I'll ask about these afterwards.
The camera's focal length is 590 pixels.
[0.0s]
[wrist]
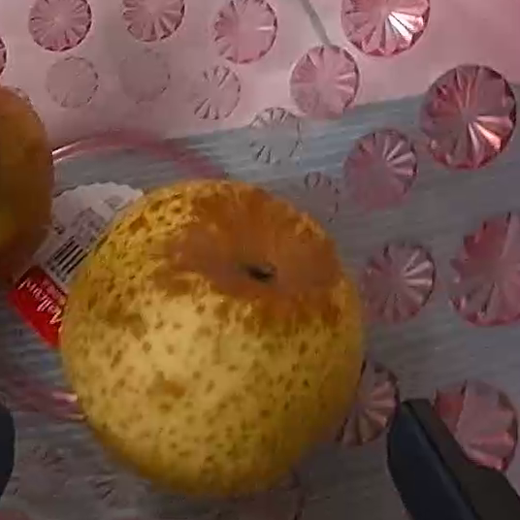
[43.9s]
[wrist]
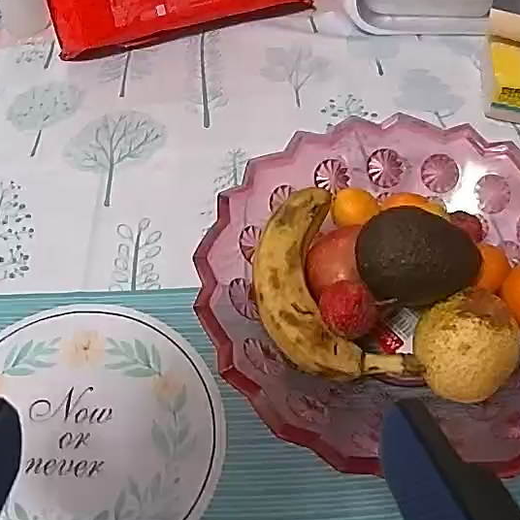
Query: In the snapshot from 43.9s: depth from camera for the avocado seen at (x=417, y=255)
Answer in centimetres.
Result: Depth: 31.3cm.
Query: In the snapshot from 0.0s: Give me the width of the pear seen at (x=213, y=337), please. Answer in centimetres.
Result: Maybe 6.2cm.
